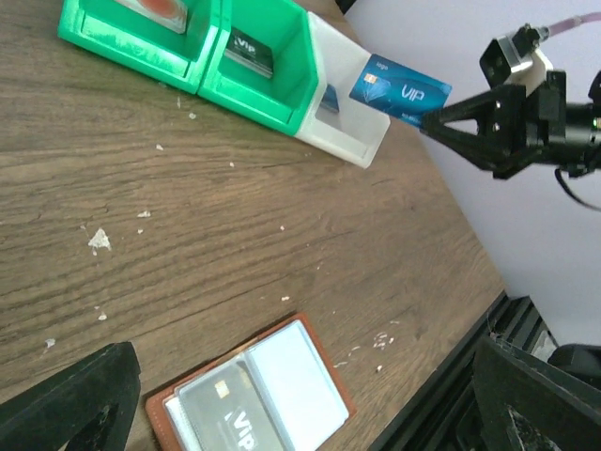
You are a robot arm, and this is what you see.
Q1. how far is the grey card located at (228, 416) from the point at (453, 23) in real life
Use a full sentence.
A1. The segment joining the point at (453, 23) and the grey card located at (228, 416) has a length of 75.7 centimetres.

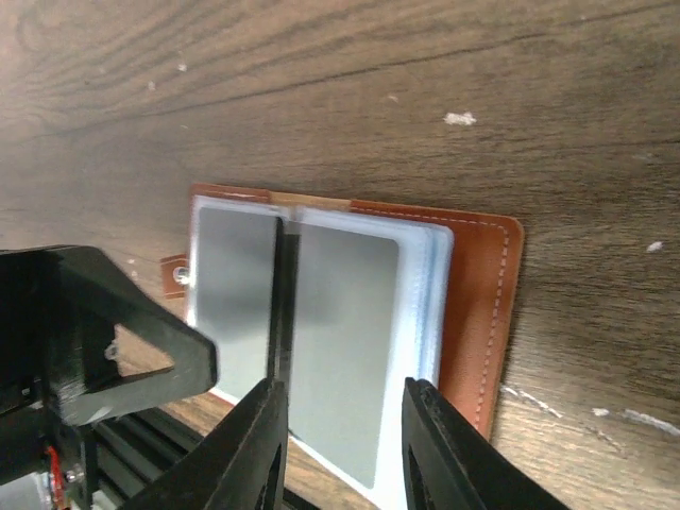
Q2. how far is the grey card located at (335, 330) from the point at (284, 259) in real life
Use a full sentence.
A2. The segment joining the point at (284, 259) and the grey card located at (335, 330) has a length of 3.5 centimetres.

